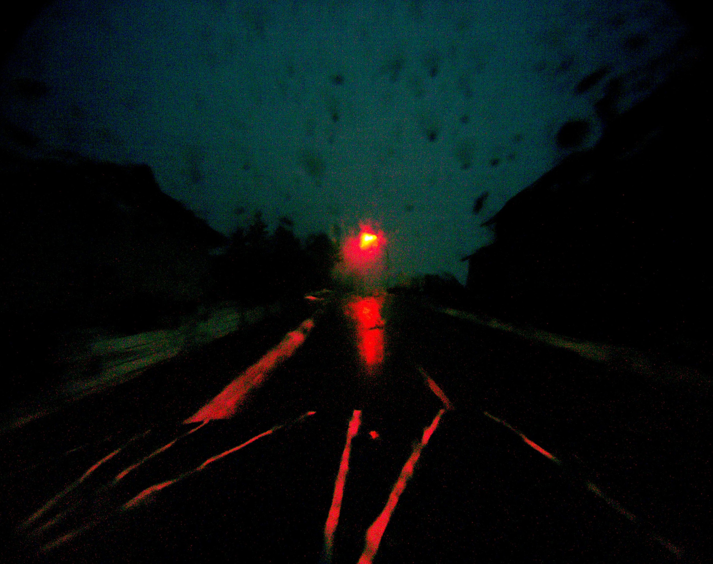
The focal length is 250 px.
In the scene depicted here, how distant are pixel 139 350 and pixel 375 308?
36.5ft

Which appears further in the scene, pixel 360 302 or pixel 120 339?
pixel 360 302

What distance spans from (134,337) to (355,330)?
6834mm

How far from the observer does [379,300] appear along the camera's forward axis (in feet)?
68.5

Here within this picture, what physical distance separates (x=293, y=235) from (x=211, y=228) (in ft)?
95.4

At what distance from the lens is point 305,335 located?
781 cm

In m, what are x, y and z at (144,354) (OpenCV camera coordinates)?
(-4.51, 1.47, 5.27)

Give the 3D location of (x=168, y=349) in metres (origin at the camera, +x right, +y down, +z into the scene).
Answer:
(-4.26, 1.45, 5.62)

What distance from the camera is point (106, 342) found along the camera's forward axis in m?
6.91

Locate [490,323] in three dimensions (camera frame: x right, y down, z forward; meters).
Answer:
(4.44, 1.30, 8.40)

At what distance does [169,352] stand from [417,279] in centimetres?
3438

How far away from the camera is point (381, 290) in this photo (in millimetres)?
37150

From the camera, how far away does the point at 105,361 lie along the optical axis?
193 inches

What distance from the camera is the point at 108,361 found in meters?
4.93

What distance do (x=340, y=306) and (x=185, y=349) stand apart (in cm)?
1258

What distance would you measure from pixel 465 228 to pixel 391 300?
65.6 ft

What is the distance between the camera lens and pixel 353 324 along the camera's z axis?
9.76 metres

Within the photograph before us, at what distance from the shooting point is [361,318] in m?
11.3

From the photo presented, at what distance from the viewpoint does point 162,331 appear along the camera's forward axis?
8.39 metres
